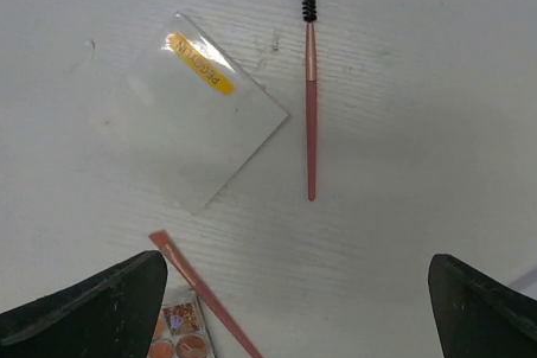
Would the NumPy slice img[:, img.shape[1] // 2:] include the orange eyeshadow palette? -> no
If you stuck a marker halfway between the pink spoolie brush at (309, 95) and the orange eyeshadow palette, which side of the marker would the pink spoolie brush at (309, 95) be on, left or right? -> right
